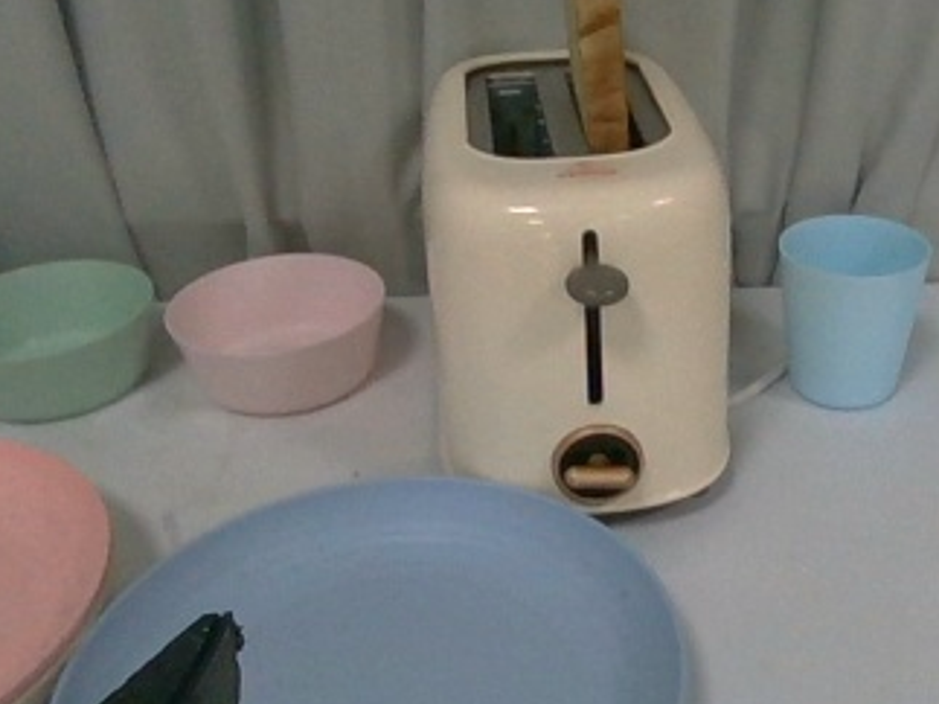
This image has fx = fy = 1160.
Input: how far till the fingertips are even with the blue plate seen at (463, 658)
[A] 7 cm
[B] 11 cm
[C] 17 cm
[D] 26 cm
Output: D
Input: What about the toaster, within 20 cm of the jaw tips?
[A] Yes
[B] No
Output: B
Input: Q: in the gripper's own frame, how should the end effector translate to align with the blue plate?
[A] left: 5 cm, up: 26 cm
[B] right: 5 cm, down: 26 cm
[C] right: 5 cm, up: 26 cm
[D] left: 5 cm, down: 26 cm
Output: D
